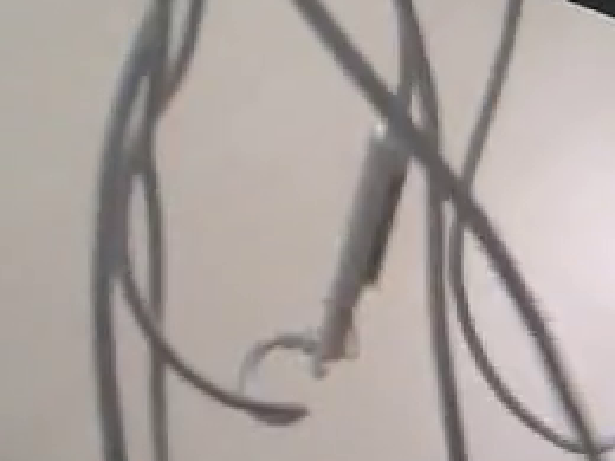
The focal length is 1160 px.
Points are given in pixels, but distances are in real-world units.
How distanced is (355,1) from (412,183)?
0.657ft

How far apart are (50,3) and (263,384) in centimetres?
35.3

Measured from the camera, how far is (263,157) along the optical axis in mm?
664

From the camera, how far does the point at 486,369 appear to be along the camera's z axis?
1.800 feet

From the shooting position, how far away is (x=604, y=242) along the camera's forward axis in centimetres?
63.3

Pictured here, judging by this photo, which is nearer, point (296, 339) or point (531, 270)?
point (296, 339)

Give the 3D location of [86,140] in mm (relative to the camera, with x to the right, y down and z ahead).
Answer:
(-123, -50, 660)

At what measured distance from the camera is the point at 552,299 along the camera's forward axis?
59.4 cm

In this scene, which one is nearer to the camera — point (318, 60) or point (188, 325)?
point (188, 325)

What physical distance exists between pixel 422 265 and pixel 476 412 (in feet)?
0.332

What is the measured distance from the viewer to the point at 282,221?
24.49 inches

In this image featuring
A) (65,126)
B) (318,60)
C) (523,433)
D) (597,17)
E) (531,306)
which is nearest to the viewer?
(523,433)

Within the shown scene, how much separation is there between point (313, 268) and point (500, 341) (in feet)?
0.337

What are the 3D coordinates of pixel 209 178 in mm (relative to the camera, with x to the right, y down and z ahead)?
(-54, -29, 645)

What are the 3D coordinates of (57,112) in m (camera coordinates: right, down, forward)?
(-0.143, -0.068, 0.679)

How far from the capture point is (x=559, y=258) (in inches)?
24.38

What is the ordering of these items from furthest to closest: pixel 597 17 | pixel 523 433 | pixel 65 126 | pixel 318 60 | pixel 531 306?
pixel 597 17 > pixel 318 60 > pixel 65 126 > pixel 531 306 > pixel 523 433

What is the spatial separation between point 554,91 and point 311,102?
16.3cm

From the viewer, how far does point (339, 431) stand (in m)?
0.515

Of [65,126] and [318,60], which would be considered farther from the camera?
[318,60]

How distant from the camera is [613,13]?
2326 mm

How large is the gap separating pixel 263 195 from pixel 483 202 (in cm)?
12.4

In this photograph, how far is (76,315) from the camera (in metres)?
0.556
